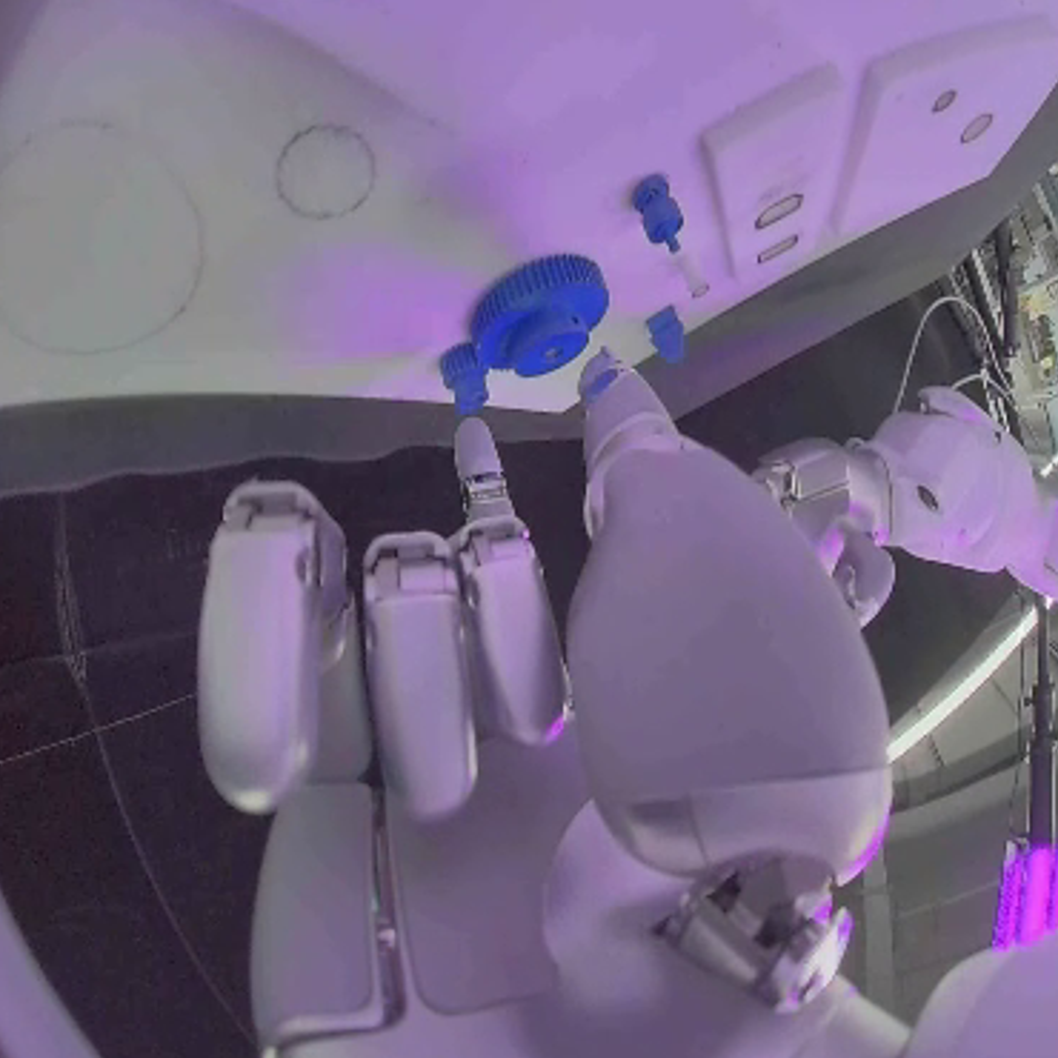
- Teleop here, how wide is the blue gear near (539, 315) so I can set the jaws?
- 2.1 inches
- Report the depth value at the blue gear near (539, 315).
- 5.6 inches
